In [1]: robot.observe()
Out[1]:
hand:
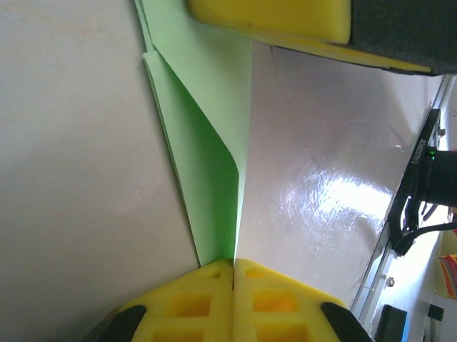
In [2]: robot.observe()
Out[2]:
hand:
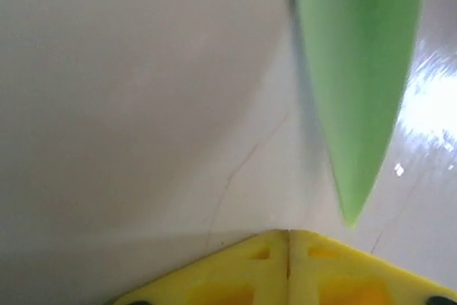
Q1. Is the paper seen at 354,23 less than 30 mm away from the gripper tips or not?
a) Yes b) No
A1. b) No

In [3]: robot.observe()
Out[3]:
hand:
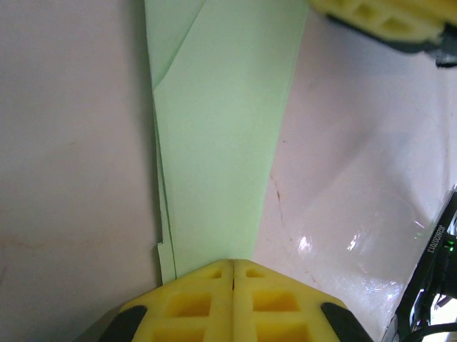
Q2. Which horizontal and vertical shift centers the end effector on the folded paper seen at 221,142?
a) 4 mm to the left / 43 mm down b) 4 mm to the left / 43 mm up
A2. b) 4 mm to the left / 43 mm up

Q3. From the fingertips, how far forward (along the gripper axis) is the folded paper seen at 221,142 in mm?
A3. 11 mm

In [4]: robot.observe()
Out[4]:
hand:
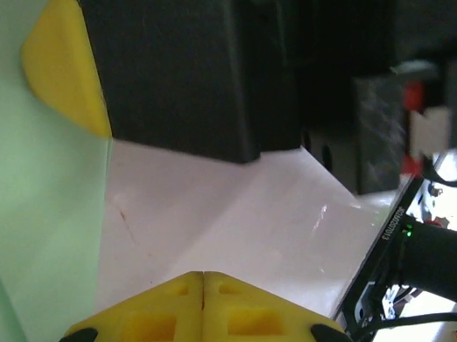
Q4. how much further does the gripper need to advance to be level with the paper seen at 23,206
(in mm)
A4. 24 mm

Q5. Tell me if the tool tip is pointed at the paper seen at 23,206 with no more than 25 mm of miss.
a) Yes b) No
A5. b) No

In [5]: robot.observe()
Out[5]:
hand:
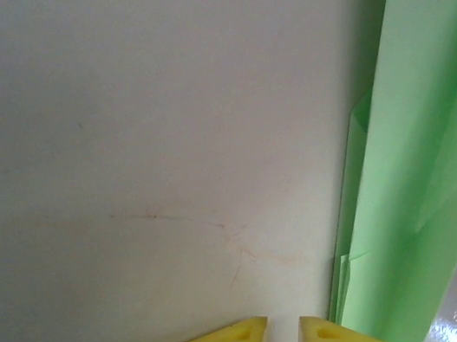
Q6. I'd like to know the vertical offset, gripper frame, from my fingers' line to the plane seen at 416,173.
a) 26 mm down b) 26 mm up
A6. b) 26 mm up

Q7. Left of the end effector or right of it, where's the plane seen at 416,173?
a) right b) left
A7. a) right

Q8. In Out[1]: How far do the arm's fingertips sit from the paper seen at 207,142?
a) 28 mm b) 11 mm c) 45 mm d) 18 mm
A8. c) 45 mm

